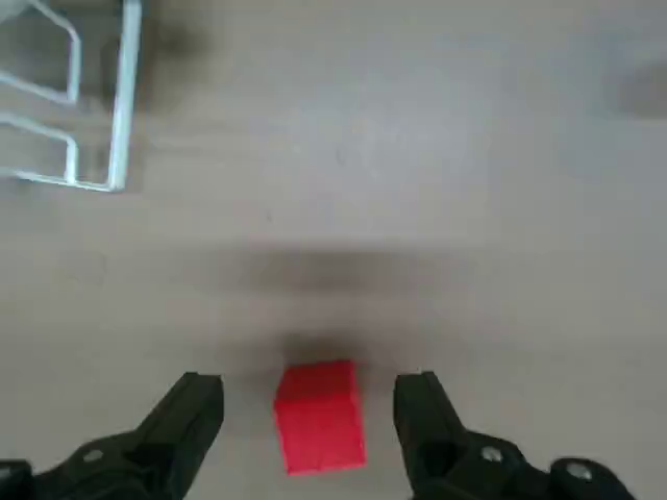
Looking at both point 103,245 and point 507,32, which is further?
point 103,245

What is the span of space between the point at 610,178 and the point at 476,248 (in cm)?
9.6

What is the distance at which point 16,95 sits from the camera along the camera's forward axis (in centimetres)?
25.5

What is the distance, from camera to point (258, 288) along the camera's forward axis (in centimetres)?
27.2

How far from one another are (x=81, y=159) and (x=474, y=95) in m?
0.256

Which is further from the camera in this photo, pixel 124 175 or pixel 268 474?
pixel 268 474

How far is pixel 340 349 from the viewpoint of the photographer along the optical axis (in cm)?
27.8

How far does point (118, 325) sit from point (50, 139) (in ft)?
0.428

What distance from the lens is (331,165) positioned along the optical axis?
0.260 m

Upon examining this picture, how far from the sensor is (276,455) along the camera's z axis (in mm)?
290

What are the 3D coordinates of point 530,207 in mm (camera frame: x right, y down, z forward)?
(127, -30, 261)

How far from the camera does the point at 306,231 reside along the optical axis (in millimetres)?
266

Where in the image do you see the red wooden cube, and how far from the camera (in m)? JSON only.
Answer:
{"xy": [321, 420], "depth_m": 0.229}

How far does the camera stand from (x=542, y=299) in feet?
0.886

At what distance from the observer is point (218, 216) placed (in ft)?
0.873

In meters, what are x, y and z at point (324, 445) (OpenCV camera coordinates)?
(-0.007, 0.110, 0.231)

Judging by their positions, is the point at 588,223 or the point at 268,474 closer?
the point at 588,223

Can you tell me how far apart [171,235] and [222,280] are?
45 millimetres
